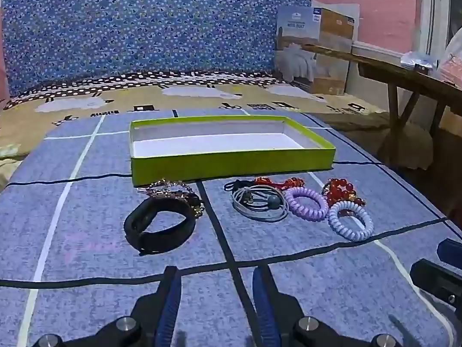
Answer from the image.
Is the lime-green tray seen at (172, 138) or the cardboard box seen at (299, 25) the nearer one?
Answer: The lime-green tray.
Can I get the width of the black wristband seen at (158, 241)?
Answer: 6.1 centimeters.
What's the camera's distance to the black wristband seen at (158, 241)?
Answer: 20.7 centimeters.
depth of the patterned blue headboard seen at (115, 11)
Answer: 108.9 centimeters.
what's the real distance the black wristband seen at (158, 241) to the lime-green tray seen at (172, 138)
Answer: 25.0 centimeters.
